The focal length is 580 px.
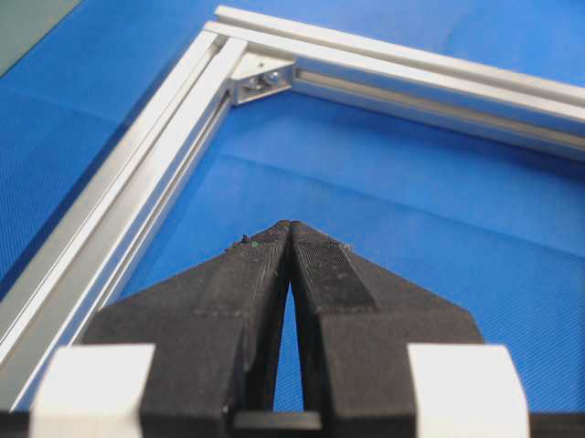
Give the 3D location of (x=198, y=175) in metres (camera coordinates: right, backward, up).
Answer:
(-0.044, -0.310, 0.021)

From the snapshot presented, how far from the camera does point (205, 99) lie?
1.049 feet

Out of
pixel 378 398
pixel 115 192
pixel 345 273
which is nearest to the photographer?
pixel 378 398

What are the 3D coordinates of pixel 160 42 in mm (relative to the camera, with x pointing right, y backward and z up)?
(-81, -388, 116)

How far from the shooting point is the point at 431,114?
1.108ft

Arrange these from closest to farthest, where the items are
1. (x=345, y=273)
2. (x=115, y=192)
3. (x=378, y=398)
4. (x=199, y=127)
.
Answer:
(x=378, y=398) < (x=345, y=273) < (x=115, y=192) < (x=199, y=127)

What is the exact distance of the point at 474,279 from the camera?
0.898 feet

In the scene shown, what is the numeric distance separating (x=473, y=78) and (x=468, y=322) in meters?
0.294

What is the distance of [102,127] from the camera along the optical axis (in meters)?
0.333

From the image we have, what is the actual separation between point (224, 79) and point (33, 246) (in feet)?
0.448

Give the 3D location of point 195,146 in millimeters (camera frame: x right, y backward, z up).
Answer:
(-47, -316, 37)

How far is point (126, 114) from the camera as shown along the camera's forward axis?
34.0cm

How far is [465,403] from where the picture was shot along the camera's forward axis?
6.3cm

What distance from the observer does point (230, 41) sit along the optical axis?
35.5 centimetres

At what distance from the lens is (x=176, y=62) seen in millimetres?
375

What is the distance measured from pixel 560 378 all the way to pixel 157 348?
224 mm

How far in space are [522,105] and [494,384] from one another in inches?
11.33

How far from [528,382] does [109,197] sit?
0.204 m

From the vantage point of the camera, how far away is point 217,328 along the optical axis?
7.5 centimetres

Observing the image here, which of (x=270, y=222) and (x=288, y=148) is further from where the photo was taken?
(x=288, y=148)

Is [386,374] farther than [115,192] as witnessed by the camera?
No

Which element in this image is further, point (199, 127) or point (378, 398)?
point (199, 127)

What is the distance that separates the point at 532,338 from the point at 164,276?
0.167m
